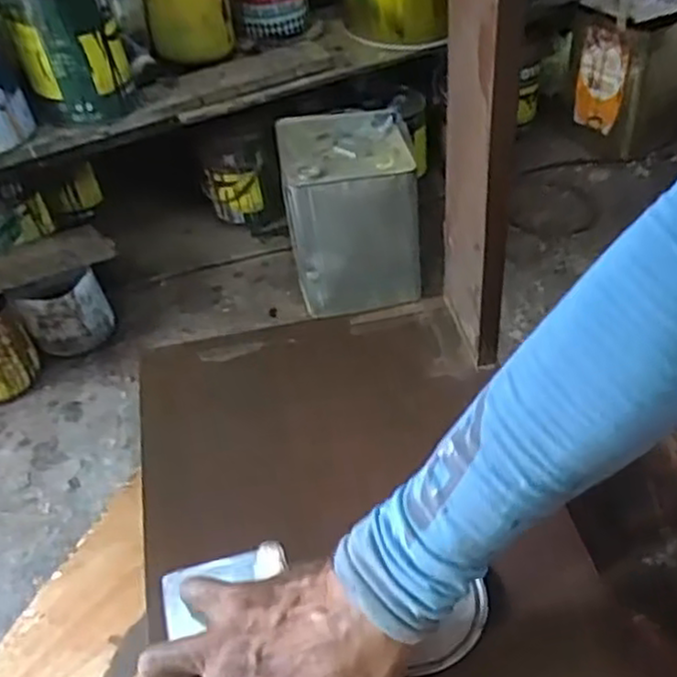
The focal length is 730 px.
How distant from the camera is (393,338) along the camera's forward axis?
0.659 meters

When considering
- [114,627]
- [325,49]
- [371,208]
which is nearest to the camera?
[114,627]

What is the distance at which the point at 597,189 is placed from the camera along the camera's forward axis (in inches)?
74.76

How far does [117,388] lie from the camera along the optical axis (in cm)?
145.5

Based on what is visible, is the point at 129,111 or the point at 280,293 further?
the point at 280,293

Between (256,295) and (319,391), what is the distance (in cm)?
103.1

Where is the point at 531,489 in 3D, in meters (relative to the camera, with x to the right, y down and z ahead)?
(0.091, 0.072, 0.325)

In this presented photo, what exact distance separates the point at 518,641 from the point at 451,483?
0.557 ft

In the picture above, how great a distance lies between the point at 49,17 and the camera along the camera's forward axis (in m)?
1.318

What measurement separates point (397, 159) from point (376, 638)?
46.82 inches

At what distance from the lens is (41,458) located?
4.363 ft

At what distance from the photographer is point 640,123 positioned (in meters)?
1.826

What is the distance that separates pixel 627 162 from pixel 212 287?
1133mm

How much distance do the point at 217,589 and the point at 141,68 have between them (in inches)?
50.22

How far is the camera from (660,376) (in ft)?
0.986

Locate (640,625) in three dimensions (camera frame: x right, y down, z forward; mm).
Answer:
(246, 233, 532)

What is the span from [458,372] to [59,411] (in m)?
1.013

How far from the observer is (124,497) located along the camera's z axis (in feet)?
2.248

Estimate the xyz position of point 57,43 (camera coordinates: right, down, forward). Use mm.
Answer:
(-430, -453, 1341)

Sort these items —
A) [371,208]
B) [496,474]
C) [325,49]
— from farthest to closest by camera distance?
[325,49]
[371,208]
[496,474]

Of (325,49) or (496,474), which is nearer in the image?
(496,474)

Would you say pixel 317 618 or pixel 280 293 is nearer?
pixel 317 618

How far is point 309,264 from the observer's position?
147.2 cm
